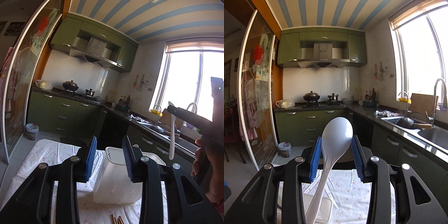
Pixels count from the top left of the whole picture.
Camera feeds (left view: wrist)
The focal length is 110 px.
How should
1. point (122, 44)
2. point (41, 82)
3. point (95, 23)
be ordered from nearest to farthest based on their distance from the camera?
1. point (41, 82)
2. point (95, 23)
3. point (122, 44)

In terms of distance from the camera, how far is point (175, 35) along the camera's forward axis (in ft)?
4.079

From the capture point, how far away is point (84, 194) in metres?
0.218

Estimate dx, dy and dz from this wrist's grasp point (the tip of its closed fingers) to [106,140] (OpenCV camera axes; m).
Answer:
(-0.082, 0.384, 1.425)

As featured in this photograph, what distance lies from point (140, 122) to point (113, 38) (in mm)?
1783

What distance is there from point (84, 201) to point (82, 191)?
1.52 inches

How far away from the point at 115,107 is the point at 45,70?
1.665 m

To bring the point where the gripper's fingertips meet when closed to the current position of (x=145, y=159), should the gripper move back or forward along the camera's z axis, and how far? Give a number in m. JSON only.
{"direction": "back", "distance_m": 0.056}

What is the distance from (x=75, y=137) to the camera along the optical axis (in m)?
1.903

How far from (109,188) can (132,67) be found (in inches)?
93.37

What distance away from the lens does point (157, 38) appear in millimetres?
1592

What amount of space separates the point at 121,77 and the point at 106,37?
1040 millimetres

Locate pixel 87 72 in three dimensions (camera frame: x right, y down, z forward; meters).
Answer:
(-0.533, -0.887, 2.199)

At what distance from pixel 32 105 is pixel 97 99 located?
141.0 centimetres

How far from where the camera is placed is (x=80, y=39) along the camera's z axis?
6.145ft

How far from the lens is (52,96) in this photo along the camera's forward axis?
1.514m

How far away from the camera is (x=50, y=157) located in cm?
31.7

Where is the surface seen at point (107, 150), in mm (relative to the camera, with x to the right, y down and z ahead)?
(-10, 85, 227)

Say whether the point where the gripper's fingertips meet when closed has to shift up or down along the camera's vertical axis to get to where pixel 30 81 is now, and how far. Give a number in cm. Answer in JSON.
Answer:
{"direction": "up", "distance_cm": 50.3}

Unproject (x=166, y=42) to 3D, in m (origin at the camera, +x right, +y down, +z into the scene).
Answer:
(1.035, -1.333, 1.503)

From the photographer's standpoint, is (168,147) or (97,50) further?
(97,50)

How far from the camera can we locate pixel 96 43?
179.5 centimetres

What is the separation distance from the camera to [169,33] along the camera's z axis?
126.7cm

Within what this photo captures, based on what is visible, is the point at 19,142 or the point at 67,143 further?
the point at 67,143

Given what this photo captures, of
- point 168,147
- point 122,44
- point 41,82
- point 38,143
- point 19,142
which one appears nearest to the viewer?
point 38,143

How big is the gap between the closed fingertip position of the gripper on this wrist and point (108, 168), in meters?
0.085
